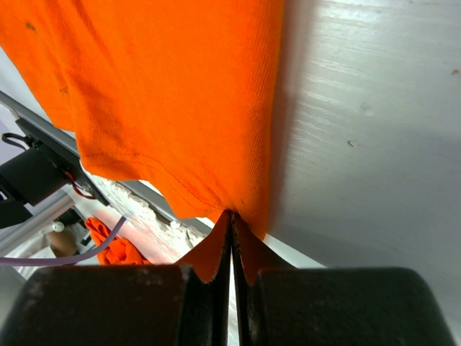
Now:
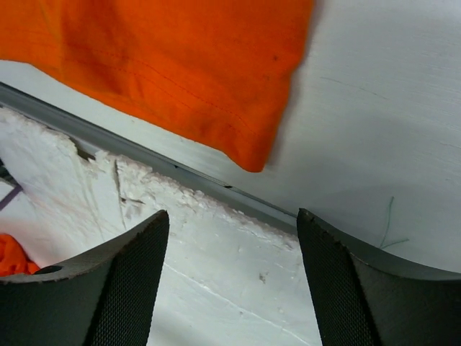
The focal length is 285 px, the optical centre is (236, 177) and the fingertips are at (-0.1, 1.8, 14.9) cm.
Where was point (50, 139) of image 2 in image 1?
[135, 204]
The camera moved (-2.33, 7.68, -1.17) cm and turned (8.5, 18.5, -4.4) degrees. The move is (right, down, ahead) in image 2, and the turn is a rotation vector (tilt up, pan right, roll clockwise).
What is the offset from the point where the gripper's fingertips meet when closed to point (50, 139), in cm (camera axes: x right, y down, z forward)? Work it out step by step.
In image 1: (135, 204)
Lens distortion: small
Corrected for the turn = (135, 204) rotated by (-8.5, -18.5, 4.4) degrees = (4, 244)
Shift in y = 244 - 139 = 105 px
Pixels from centre = 244 - 177 = 67 px
Depth = (focal length · move down - pixels from centre · move ahead) / shift = (285 · 7.68 - 67 · (-1.17)) / 105 = (2188.8 - (-78.39)) / 105 = 2267.19 / 105 = 21.6 cm
Right of the camera ≈ -14.3 cm
Down from the camera ≈ -2.9 cm
Offset = (right, down, depth) - fingertips = (-14.3, -2.9, 21.6) - (-0.1, 1.8, 14.9) = (-14.2, -4.7, 6.7) cm
Would the fingertips close on that exact spot? no
